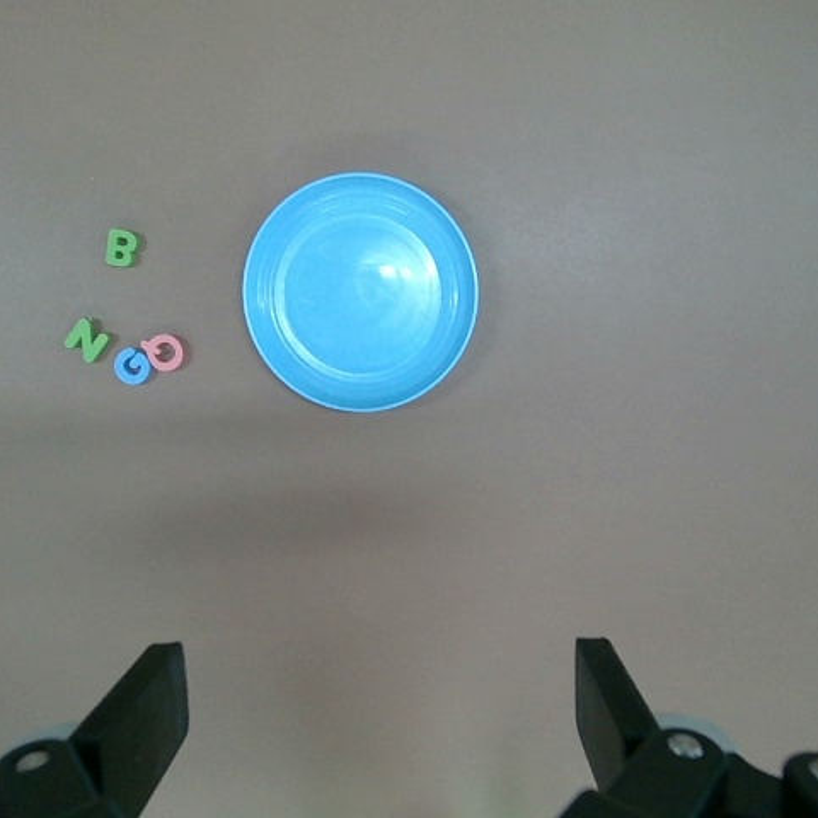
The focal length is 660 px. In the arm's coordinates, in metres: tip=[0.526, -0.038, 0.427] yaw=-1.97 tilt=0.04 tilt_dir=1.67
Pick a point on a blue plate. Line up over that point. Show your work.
Blue plate: pixel (362, 292)
Spot straight below the gripper: (426, 413)
Error right in the picture ≈ -0.055 m
Error up in the picture ≈ 0.107 m
Picture right, in the arm's axes = (cos(yaw), sin(yaw)) = (cos(-1.97), sin(-1.97)) = (-0.389, -0.921)
Picture up, in the arm's axes = (-sin(yaw), cos(yaw)) = (0.921, -0.389)
Move = error right * picture right + error up * picture up = -0.055 * (-0.389, -0.921) + 0.107 * (0.921, -0.389) = (0.120, 0.009) m
Target = tip + move = (0.526, -0.038) + (0.120, 0.009) = (0.646, -0.029) m
Distance to move = sqrt(0.120^2 + 0.009^2) = 0.120 m
Lined up before the move (within 0.02 m)? 0.120 >= 0.02, so no
